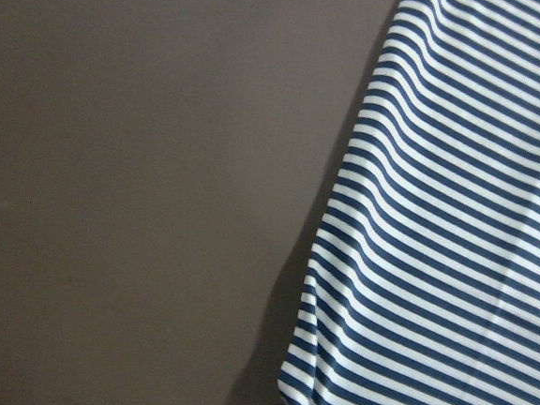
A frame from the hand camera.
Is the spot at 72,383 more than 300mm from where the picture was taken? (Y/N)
N

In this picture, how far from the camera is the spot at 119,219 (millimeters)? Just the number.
174

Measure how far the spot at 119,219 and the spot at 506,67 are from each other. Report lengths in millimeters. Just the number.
174

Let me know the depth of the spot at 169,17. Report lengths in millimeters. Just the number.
183

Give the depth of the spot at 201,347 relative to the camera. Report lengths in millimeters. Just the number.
169

